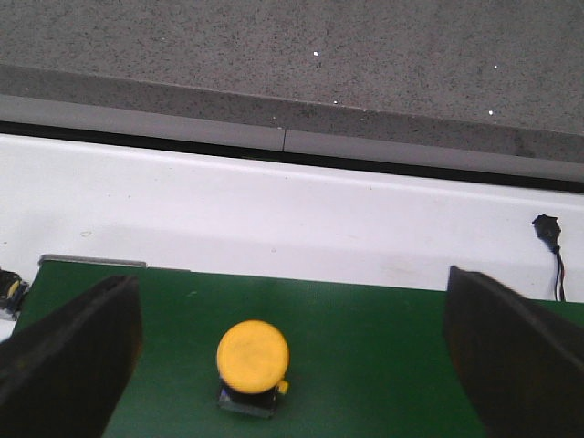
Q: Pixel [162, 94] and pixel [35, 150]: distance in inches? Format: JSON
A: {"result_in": 6.5}
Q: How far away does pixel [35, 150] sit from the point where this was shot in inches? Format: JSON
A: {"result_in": 19.0}
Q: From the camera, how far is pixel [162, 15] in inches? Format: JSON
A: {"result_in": 19.2}
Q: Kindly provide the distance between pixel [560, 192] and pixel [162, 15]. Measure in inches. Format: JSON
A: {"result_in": 19.4}
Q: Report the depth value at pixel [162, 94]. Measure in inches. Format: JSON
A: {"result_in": 17.1}
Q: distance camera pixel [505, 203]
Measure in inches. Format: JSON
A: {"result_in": 19.9}
